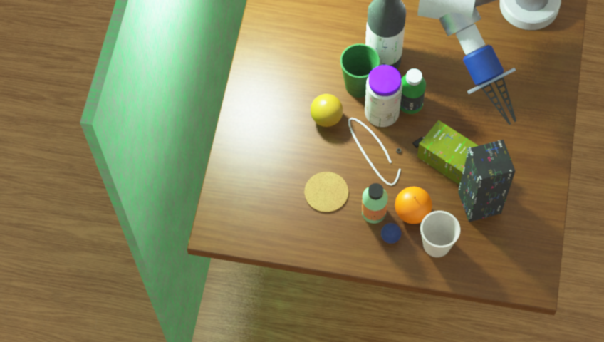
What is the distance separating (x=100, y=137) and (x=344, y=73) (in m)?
0.636

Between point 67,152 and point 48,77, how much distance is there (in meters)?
0.259

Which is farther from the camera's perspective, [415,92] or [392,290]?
[392,290]

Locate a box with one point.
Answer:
(486, 180)

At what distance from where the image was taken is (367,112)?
2.458m

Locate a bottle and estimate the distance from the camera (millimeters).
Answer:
[412,92], 2420 millimeters

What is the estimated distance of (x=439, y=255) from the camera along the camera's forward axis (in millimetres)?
2346

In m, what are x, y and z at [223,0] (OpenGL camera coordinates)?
(-0.188, 0.407, -2.881)

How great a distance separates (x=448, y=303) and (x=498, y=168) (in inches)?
42.90

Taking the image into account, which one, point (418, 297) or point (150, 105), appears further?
point (418, 297)

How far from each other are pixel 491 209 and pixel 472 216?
0.040m

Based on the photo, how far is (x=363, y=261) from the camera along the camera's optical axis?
7.736 ft

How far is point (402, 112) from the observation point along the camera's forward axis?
2.498 m

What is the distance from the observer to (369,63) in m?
2.485

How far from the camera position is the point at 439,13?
2338mm

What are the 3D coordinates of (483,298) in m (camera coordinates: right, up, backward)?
(0.350, -0.245, -2.322)

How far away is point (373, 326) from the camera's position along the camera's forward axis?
3.222m

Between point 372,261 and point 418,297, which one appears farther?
point 418,297

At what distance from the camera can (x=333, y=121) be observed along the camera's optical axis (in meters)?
2.446
